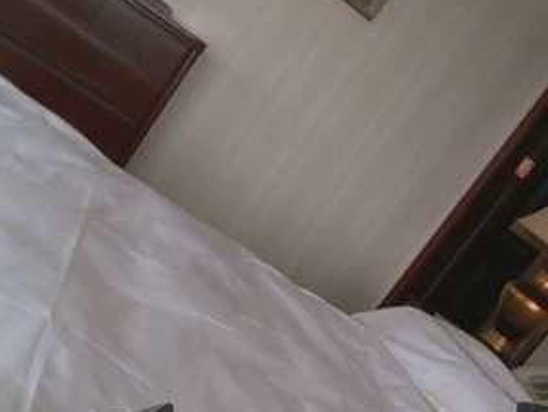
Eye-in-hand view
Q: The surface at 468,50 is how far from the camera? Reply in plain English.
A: In camera coordinates, the surface at 468,50 has a depth of 3.621 m.
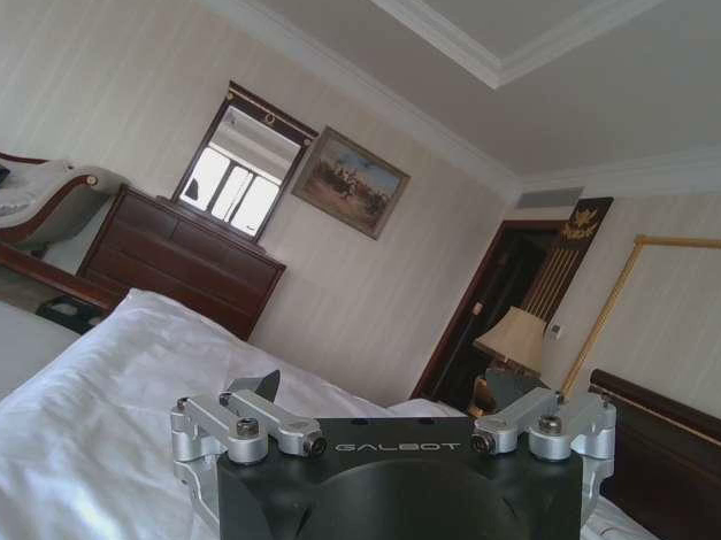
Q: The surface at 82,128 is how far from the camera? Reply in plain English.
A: In camera coordinates, the surface at 82,128 has a depth of 3.114 m.
